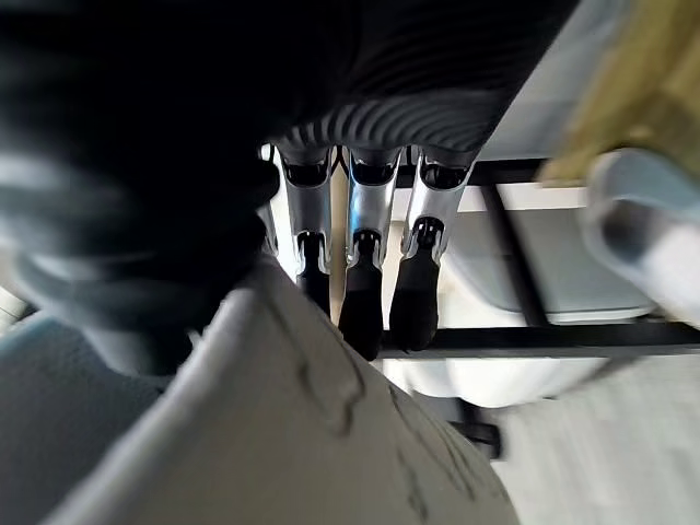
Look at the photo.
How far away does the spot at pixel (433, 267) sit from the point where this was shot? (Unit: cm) about 13.7 cm
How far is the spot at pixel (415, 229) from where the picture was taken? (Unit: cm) about 13.4 cm
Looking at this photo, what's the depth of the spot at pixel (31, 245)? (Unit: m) about 0.049 m
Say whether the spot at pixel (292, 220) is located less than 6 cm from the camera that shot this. nope
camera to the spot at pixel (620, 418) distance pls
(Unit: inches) about 32.7 in
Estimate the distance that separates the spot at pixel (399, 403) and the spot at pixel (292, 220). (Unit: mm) about 82 mm
